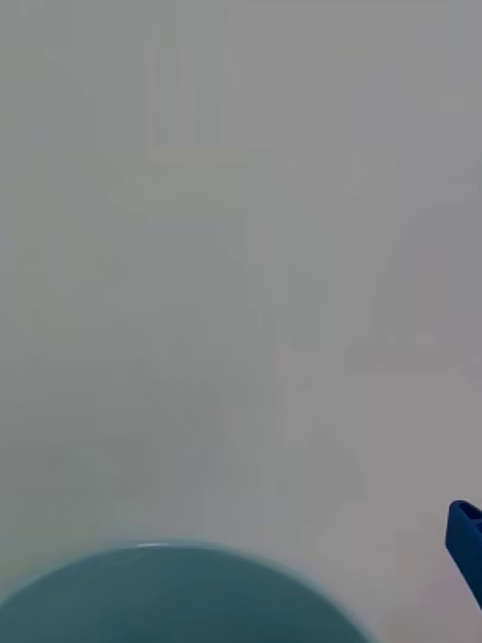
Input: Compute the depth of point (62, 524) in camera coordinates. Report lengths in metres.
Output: About 0.276 metres.
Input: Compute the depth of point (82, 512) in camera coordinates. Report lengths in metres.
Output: About 0.280 metres.
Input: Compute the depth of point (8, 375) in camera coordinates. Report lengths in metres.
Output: About 0.247 metres.
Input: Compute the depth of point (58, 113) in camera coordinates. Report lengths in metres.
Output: About 0.232 metres.
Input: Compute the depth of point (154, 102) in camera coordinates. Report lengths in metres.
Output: About 0.249 metres.
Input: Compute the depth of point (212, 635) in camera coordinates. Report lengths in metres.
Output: About 0.290 metres.
